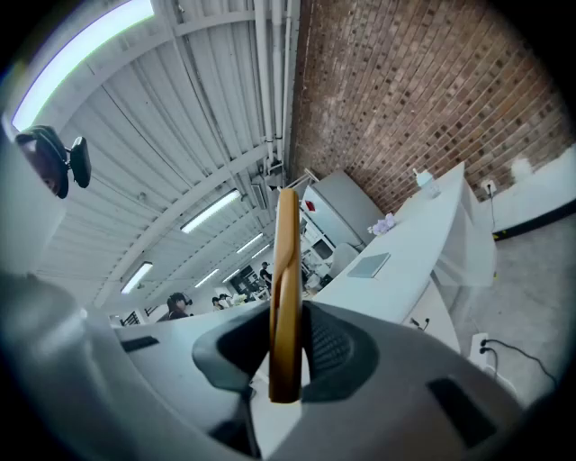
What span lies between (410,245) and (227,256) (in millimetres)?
5069

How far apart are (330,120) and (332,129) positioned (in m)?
0.110

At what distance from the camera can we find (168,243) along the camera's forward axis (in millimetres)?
2511

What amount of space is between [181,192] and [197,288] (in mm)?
4244

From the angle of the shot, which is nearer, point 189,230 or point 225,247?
point 189,230

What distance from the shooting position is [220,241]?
406.1 cm

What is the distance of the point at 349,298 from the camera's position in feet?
1.668

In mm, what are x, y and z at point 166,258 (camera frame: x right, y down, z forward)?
(-3131, 667, 2802)

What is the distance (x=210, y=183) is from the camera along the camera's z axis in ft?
6.743

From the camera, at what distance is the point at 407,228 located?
1.952 feet

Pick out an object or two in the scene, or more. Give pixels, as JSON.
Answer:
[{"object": "calculator", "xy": [286, 296]}]

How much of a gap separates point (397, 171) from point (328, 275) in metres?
1.355

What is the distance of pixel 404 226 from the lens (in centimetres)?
63.7

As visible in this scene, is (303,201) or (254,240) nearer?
(303,201)

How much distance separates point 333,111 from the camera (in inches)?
46.36

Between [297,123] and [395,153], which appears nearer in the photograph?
[395,153]

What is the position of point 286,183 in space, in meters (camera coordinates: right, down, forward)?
(-0.040, -1.248, 3.294)

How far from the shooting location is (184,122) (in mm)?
1140
